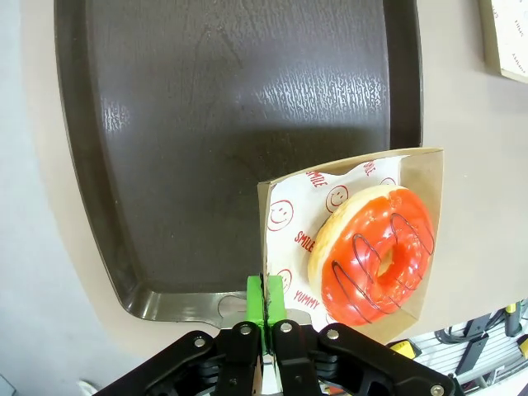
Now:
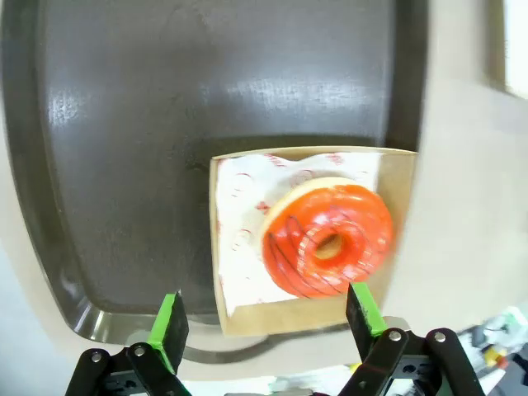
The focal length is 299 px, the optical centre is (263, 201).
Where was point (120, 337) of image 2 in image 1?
[168, 314]
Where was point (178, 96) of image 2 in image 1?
[215, 101]
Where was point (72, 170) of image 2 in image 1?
[127, 167]
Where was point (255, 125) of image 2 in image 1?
[280, 121]
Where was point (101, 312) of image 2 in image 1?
[152, 293]
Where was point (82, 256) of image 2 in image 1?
[135, 241]
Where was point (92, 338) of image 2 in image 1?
[143, 317]
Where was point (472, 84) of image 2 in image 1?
[470, 71]
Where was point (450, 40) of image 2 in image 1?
[445, 33]
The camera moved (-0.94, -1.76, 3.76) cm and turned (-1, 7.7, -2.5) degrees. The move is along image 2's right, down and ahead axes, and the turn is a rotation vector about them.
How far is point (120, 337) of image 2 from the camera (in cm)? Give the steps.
In image 1: (168, 314)
Lens distortion: too large to triangulate
Depth ≈ 23.5 cm
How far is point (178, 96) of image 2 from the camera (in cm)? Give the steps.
In image 1: (215, 101)
Lens distortion: too large to triangulate
Depth ≈ 17.8 cm
